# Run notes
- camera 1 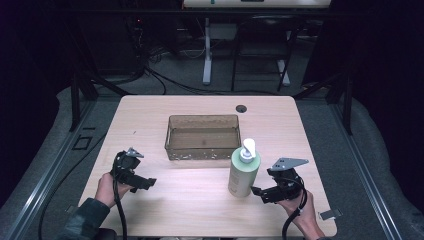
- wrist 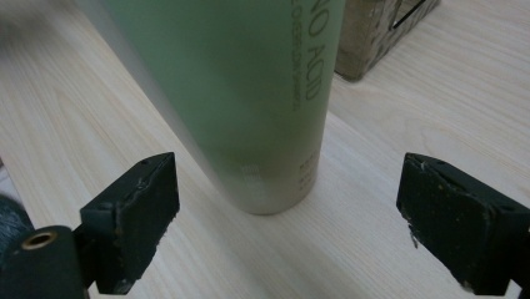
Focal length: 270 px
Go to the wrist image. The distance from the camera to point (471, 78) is twenty-two centimetres.
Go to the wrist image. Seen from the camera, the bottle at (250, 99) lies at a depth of nine centimetres.
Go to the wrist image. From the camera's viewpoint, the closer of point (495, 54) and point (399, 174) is point (399, 174).
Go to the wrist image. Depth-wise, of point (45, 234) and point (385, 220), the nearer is point (45, 234).
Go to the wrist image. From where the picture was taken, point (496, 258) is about six centimetres away.
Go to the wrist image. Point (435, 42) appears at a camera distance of twenty-five centimetres.
